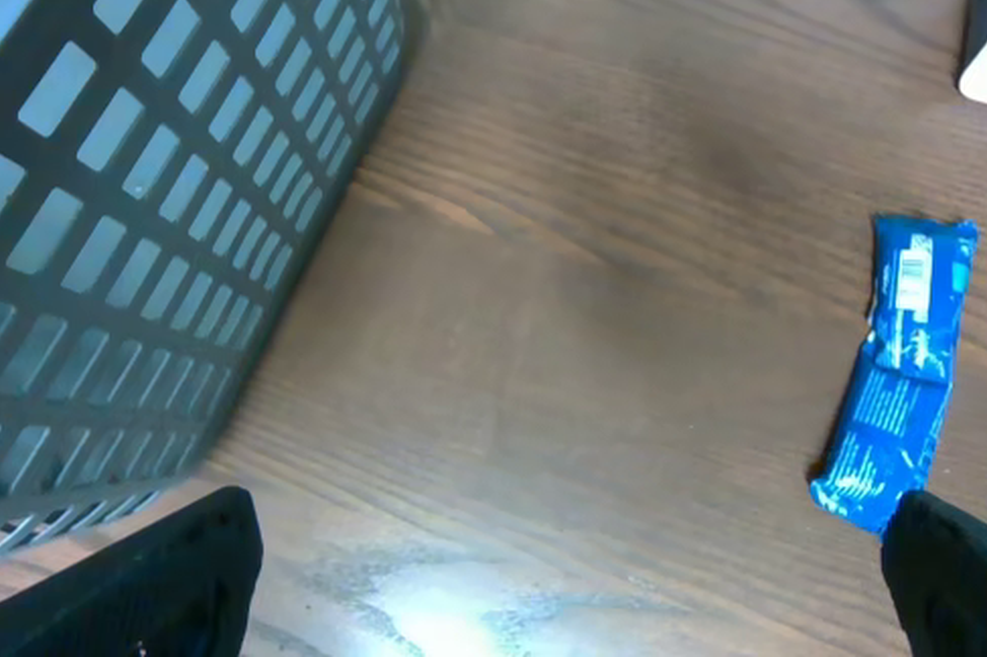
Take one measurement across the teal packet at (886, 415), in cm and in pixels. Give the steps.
True size ≈ 18.8 cm
Edges: (859, 526), (934, 221)
Size in the image = √((934 − 859)² + (526 − 221)²) = 314 px
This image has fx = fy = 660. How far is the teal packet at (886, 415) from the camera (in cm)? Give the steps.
Depth = focal length × true size / size in the image = 660 × 18.8 / 314 = 39.5 cm
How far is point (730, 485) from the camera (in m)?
0.383
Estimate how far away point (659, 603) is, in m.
0.365
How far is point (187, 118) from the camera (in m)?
0.238
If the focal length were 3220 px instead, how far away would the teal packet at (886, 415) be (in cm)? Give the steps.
Depth = focal length × true size / size in the image = 3220 × 18.8 / 314 = 192.8 cm
